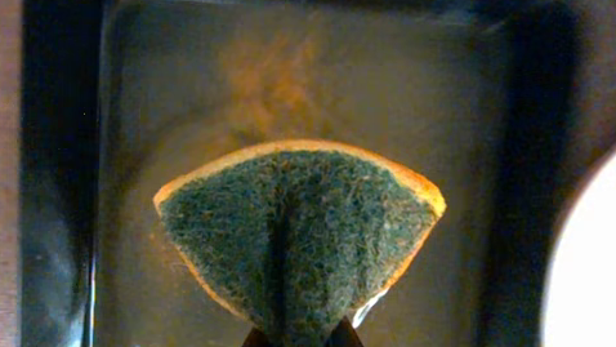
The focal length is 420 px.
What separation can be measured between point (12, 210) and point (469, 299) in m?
0.211

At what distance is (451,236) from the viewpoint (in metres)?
0.189

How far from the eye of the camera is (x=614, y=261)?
0.631 ft

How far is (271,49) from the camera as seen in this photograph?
0.590ft

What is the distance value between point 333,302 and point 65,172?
0.136 meters

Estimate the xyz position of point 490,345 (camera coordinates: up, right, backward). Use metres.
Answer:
(-0.078, 0.083, -0.190)

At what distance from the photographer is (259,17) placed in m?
0.178

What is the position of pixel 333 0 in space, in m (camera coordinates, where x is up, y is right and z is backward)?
(0.072, 0.010, -0.174)

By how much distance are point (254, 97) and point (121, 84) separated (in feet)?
0.188

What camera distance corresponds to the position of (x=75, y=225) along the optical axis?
0.568ft

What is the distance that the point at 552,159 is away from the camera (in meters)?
0.170

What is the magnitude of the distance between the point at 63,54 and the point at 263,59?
77 millimetres

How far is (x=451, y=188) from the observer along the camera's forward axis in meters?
0.188

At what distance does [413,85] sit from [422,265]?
80 mm

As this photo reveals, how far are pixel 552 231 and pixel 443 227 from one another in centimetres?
4.3

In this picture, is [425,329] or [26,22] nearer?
[26,22]

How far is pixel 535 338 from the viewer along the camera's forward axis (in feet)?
0.591

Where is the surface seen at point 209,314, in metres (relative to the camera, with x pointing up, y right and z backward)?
(-0.064, -0.045, -0.189)

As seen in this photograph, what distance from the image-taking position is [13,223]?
0.607ft

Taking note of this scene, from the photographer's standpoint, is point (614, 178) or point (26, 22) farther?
point (614, 178)
